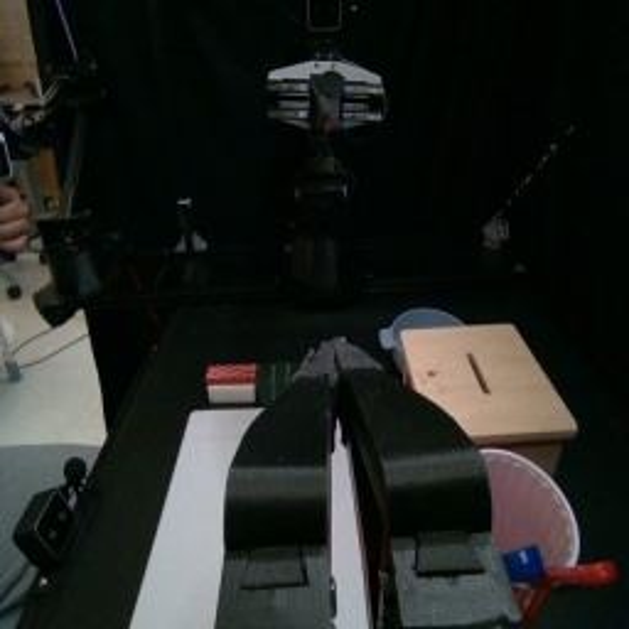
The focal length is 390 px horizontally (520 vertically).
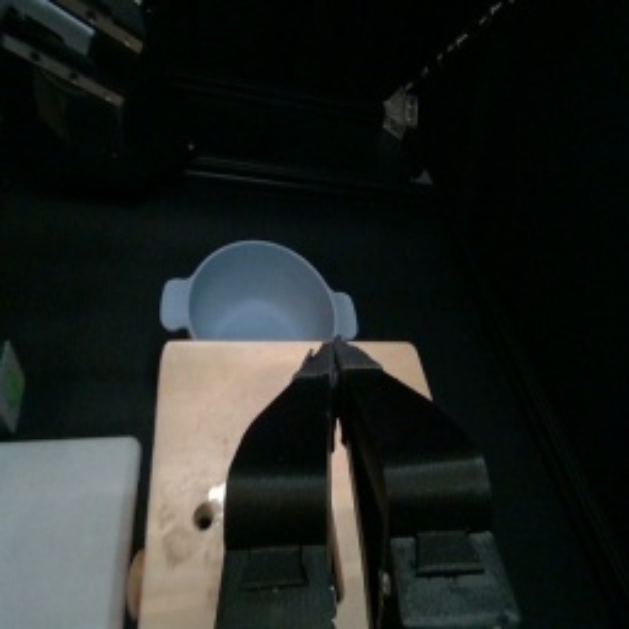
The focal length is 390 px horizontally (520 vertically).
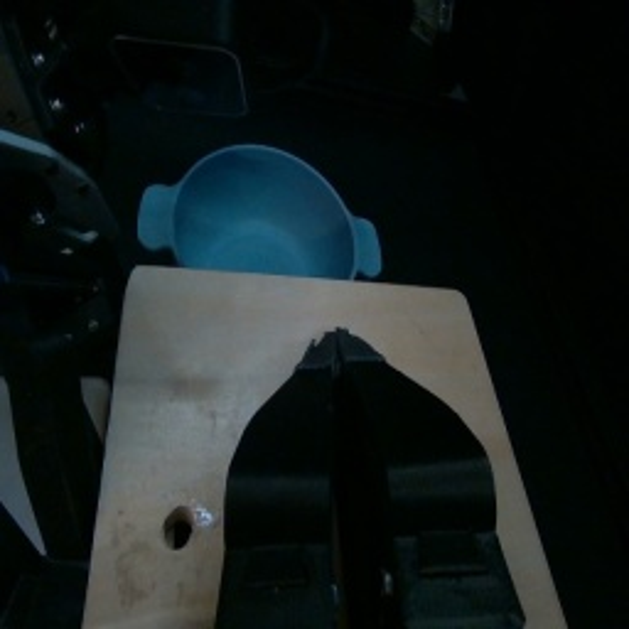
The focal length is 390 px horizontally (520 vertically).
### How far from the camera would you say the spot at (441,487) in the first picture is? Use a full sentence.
The spot at (441,487) in the first picture appears at a camera distance of 2.8 in.

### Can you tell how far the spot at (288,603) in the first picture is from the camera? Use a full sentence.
Relative to the camera, the spot at (288,603) in the first picture sits at a depth of 2.6 in.

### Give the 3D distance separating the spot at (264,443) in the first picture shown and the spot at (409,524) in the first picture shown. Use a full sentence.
Between the spot at (264,443) in the first picture shown and the spot at (409,524) in the first picture shown, the distance is 1.2 in.

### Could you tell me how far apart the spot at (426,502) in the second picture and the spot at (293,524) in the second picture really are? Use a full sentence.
A straight line from the spot at (426,502) in the second picture to the spot at (293,524) in the second picture would be 1.0 in long.

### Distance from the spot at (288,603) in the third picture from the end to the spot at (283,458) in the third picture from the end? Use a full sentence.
The estimated distance from the spot at (288,603) in the third picture from the end to the spot at (283,458) in the third picture from the end is 0.8 in.

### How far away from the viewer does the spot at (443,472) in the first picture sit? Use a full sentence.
The z-distance from the camera to the spot at (443,472) in the first picture is 2.8 in.

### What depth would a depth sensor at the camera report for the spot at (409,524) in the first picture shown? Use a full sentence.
The estimated depth of the spot at (409,524) in the first picture shown from the camera is 2.8 in.

